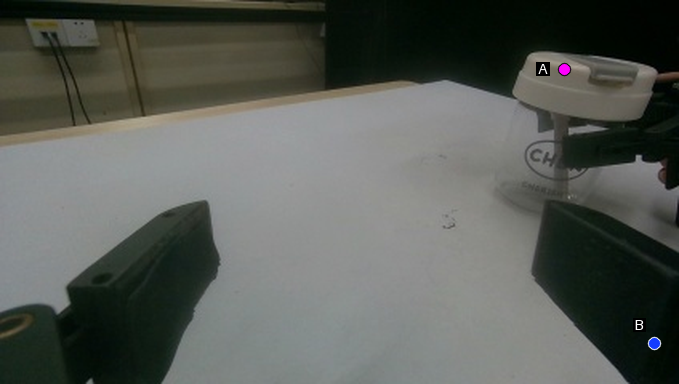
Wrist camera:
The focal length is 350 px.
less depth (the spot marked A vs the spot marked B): the spot marked B
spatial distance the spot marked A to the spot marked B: 8.8 inches
